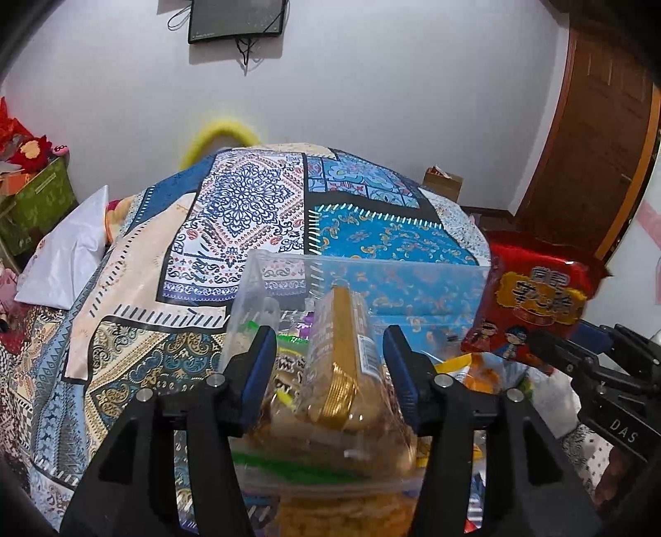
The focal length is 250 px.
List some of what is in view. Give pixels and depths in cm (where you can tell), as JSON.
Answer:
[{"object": "blue patchwork-patterned quilt", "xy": [247, 215], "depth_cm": 31.8}, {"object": "white pillow", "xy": [66, 256]}]

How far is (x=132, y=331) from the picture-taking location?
19.8 centimetres

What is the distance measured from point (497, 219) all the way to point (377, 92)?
1.41m

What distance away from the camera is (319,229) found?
307 mm

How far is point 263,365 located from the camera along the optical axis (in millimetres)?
92

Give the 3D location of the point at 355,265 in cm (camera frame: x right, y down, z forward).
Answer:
(1.8, -0.1, 19.2)

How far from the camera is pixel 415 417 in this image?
6.6 centimetres

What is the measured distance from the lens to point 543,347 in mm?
111

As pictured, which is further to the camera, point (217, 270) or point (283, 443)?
point (217, 270)

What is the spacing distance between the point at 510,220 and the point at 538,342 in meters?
2.15

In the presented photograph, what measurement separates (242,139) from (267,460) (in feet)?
3.92

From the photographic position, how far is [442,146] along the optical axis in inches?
49.06

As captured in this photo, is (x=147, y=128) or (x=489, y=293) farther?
(x=147, y=128)

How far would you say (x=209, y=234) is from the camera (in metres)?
0.28

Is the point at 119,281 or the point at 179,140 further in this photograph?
the point at 179,140

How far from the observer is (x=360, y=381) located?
0.10 meters

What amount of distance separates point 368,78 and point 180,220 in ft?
3.59

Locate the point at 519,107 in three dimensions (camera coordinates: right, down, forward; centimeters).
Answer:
(124.6, -105.6, 107.3)
